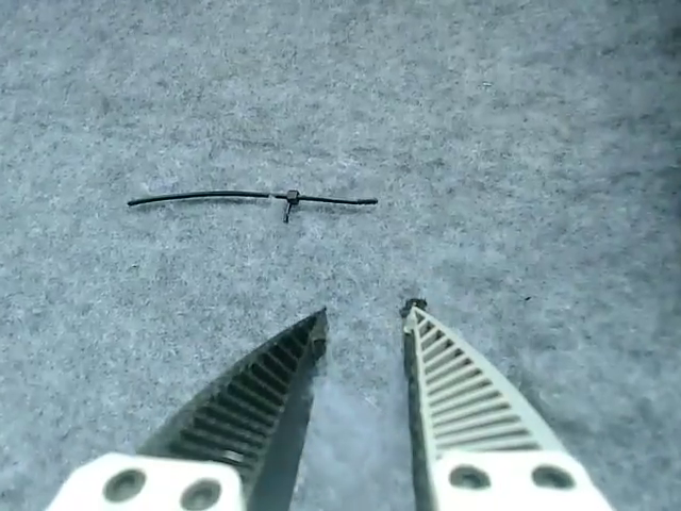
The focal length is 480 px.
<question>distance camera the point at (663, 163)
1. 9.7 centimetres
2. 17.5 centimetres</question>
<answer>2</answer>
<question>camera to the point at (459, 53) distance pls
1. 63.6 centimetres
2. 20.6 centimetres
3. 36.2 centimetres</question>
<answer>2</answer>
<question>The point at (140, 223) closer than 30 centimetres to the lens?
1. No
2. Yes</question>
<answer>2</answer>
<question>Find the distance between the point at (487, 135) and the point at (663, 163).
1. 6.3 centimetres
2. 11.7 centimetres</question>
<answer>1</answer>
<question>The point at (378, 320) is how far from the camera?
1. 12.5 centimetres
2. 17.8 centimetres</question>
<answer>2</answer>
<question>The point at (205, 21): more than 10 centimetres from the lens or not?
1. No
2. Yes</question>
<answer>2</answer>
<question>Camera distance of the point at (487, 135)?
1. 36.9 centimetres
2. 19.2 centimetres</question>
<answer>2</answer>
